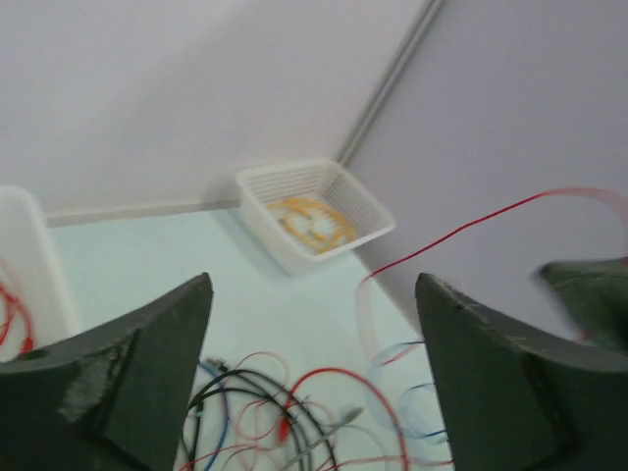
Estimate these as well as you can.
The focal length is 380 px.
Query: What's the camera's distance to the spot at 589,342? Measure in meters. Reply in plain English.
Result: The spot at 589,342 appears at a camera distance of 0.249 meters.
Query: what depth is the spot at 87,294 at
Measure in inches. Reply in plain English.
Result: From the lens, the spot at 87,294 is about 23.2 inches away.
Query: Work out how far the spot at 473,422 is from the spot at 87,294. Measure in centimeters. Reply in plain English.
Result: Straight-line distance, the spot at 473,422 to the spot at 87,294: 63.3 centimeters.
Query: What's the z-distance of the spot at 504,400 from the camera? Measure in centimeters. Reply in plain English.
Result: Looking through the camera, the spot at 504,400 is about 8.1 centimeters away.
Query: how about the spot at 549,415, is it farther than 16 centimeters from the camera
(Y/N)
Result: N
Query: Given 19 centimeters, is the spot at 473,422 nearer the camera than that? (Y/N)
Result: Y
